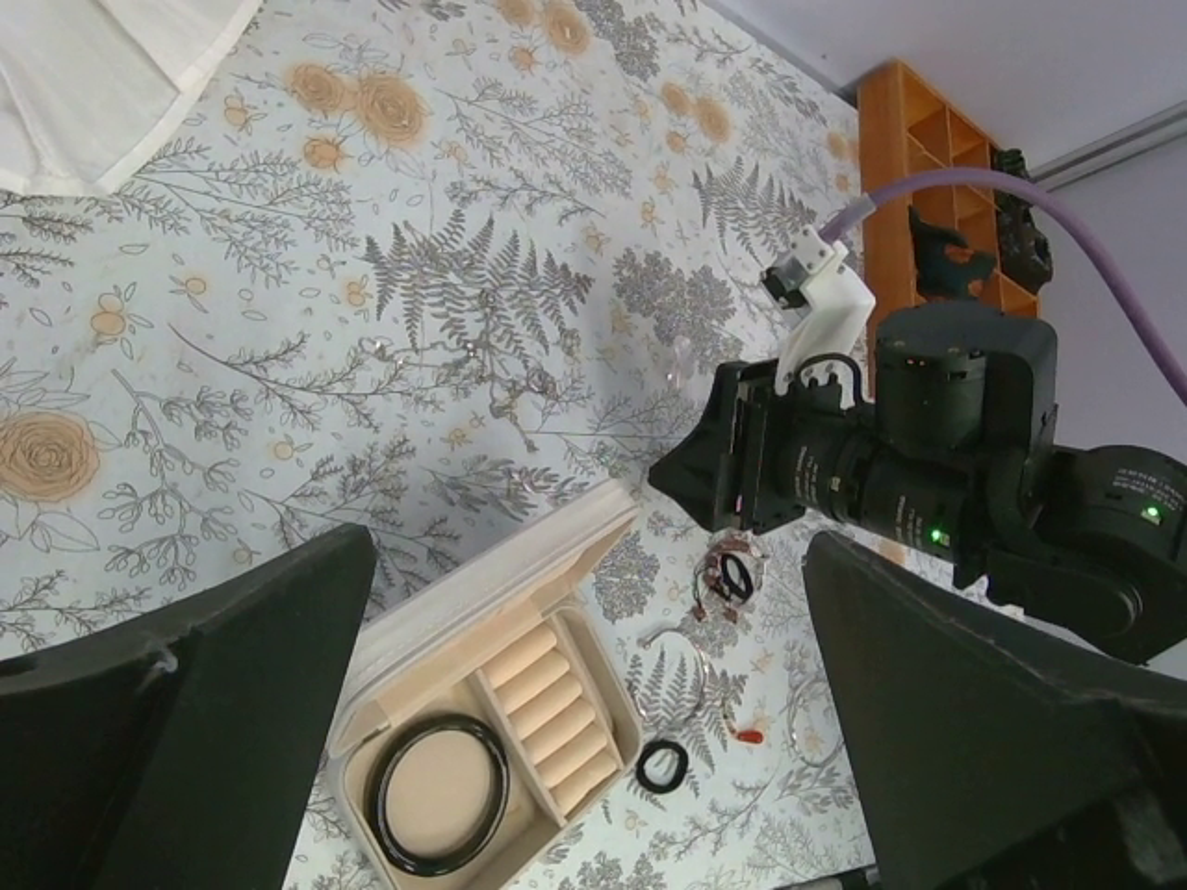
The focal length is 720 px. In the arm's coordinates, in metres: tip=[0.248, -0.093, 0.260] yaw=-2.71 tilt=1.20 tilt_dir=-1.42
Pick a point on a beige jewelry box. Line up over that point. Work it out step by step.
Beige jewelry box: pixel (401, 662)
Spot straight below the gripper: (286, 592)
Offset right in the picture ≈ 0.013 m
Offset up in the picture ≈ -0.029 m
Picture right, in the arm's axes = (cos(yaw), sin(yaw)) = (cos(-2.71), sin(-2.71)) = (-0.908, -0.418)
Picture up, in the arm's axes = (-sin(yaw), cos(yaw)) = (0.418, -0.908)
Move = offset right × picture right + offset up × picture up = 0.013 × (-0.908, -0.418) + (-0.029) × (0.418, -0.908) = (-0.024, 0.021) m
New position = tip + move = (0.248, -0.093) + (-0.024, 0.021) = (0.224, -0.072) m
Distance to move = √((-0.024)² + 0.021²) = 0.032 m
Lined up already (within 0.02 m)? 0.032 ≥ 0.02, so no
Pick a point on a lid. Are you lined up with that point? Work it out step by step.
Lid: pixel (579, 533)
Spot straight below the gripper: (286, 592)
Offset right in the picture ≈ 0.089 m
Offset up in the picture ≈ 0.023 m
Picture right, in the arm's axes = (cos(yaw), sin(yaw)) = (cos(-2.71), sin(-2.71)) = (-0.908, -0.418)
Picture up, in the arm's axes = (-sin(yaw), cos(yaw)) = (0.418, -0.908)
Move = offset right × picture right + offset up × picture up = 0.089 × (-0.908, -0.418) + 0.023 × (0.418, -0.908) = (-0.071, -0.058) m
New position = tip + move = (0.248, -0.093) + (-0.071, -0.058) = (0.177, -0.151) m
Distance to move = √((-0.071)² + (-0.058)²) = 0.092 m
Lined up (within 0.02 m)? 0.092 ≥ 0.02, so no
